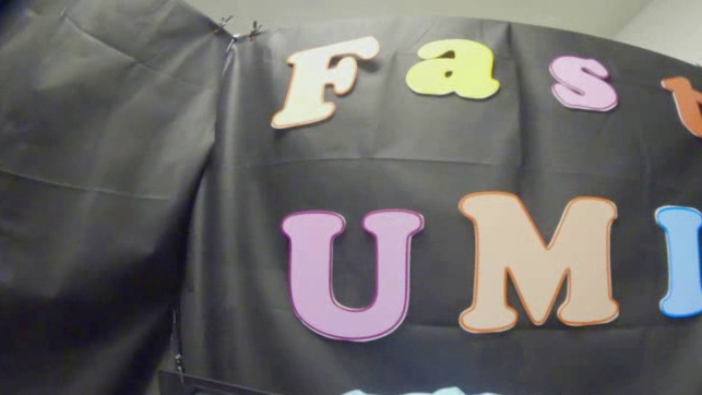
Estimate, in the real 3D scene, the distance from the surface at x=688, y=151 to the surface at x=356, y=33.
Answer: roughly 96.6 cm
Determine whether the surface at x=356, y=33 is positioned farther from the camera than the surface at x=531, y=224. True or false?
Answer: true
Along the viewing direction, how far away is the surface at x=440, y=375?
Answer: roughly 54.1 cm
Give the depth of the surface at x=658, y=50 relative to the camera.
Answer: roughly 95.3 cm
